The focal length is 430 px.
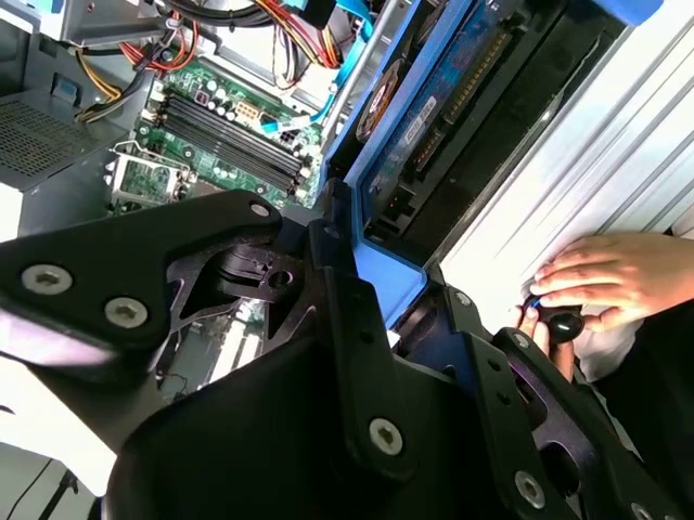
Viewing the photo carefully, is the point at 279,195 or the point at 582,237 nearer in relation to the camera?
the point at 279,195

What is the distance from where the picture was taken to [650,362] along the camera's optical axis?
2.346 feet

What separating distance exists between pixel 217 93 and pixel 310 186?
0.116 metres

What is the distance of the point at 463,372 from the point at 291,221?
60 millimetres

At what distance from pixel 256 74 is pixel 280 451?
0.374 meters

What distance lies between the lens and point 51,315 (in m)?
0.061

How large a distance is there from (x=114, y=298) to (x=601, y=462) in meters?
0.098

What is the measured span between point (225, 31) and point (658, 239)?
1.525 feet

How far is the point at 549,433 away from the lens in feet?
0.331

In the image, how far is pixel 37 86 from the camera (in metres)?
0.387

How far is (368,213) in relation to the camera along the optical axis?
14.3cm

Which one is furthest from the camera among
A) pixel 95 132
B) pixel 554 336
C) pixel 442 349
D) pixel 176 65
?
pixel 554 336

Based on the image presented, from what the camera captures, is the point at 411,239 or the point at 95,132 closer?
the point at 411,239

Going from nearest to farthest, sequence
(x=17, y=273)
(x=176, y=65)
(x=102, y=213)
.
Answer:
(x=17, y=273)
(x=176, y=65)
(x=102, y=213)

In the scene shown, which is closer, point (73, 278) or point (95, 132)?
point (73, 278)

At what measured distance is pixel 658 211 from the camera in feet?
1.434

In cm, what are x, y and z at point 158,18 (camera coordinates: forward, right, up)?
(32.2, -14.2, 18.1)

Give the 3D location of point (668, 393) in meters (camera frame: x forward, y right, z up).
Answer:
(0.662, 0.504, -0.212)

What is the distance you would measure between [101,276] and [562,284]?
45.8 cm

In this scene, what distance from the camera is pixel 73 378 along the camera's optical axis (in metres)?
0.065

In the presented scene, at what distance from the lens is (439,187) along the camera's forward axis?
13.3cm

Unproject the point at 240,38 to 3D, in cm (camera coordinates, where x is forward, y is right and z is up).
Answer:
(36.4, -9.0, 18.8)

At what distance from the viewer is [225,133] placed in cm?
39.0
